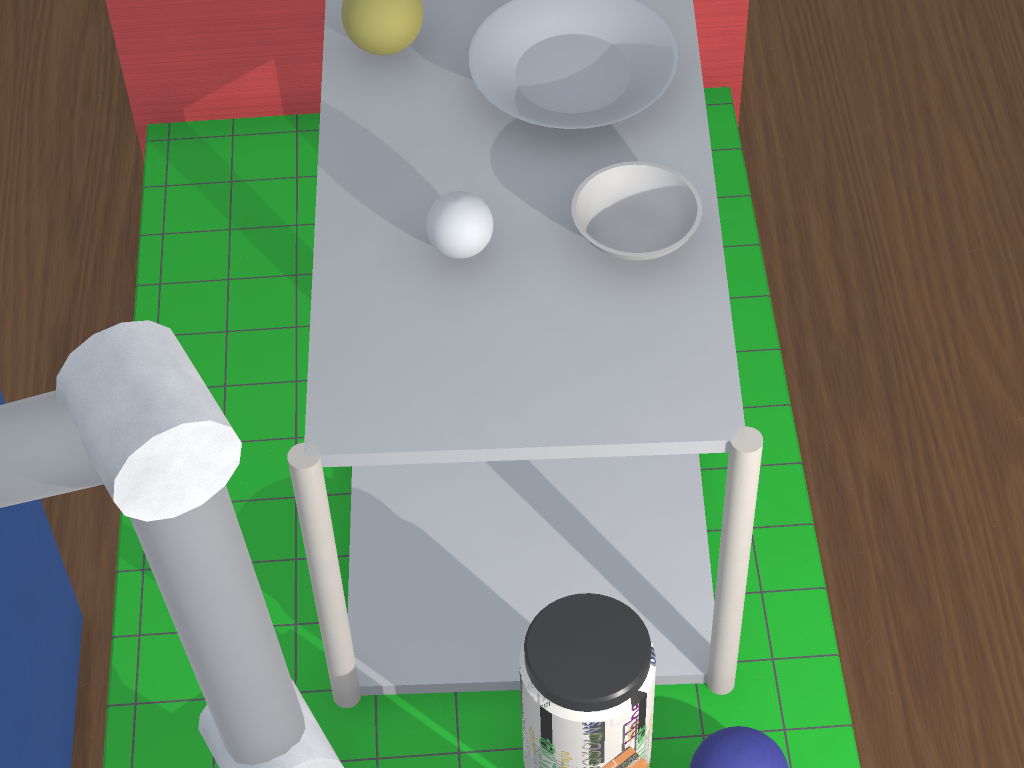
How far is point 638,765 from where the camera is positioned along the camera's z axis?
1.20 metres

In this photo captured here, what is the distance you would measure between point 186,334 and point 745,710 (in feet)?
1.81

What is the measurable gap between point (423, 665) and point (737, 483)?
0.32 metres

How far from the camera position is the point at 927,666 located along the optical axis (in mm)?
2363

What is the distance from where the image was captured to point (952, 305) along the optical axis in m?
2.71

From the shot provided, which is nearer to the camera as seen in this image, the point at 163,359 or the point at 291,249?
the point at 163,359

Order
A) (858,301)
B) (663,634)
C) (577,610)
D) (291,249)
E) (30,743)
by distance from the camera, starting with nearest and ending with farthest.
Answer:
1. (577,610)
2. (663,634)
3. (291,249)
4. (30,743)
5. (858,301)

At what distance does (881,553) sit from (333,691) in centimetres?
120.5

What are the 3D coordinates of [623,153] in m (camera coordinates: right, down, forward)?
(0.074, -0.154, 1.347)

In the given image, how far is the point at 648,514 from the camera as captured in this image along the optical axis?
1495 mm

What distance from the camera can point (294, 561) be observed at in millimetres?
1492

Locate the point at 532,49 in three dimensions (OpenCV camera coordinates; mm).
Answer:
(14, -233, 1407)

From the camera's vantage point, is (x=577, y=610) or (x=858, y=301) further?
(x=858, y=301)

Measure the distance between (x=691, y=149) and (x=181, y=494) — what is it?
50.6cm

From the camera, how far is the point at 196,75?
174.4cm

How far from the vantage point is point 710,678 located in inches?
55.29

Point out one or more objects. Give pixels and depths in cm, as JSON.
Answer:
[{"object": "bowl", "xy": [636, 210], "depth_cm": 130.9}, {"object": "ball", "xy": [459, 224], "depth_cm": 126.0}]

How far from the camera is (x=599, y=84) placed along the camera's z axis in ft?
4.54
